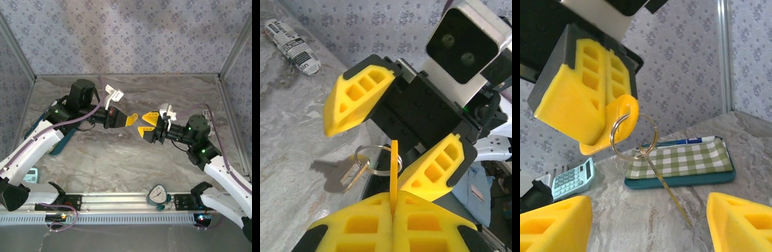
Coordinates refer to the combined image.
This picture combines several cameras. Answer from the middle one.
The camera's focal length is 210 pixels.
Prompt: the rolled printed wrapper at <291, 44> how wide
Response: About 6.4 centimetres.

